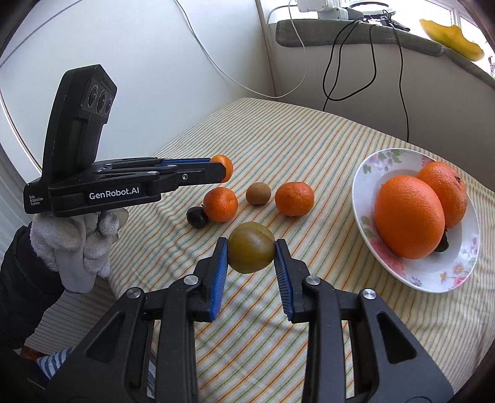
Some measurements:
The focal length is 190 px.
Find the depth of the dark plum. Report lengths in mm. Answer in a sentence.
The dark plum is at a depth of 199 millimeters.
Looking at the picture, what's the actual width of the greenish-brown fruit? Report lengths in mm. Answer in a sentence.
The physical width of the greenish-brown fruit comes out to 28 millimeters.
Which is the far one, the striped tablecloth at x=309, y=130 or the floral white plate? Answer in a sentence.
For the striped tablecloth versus the floral white plate, the deeper object is the striped tablecloth.
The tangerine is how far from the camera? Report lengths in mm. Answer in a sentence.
Relative to the camera, the tangerine sits at a depth of 187 millimeters.
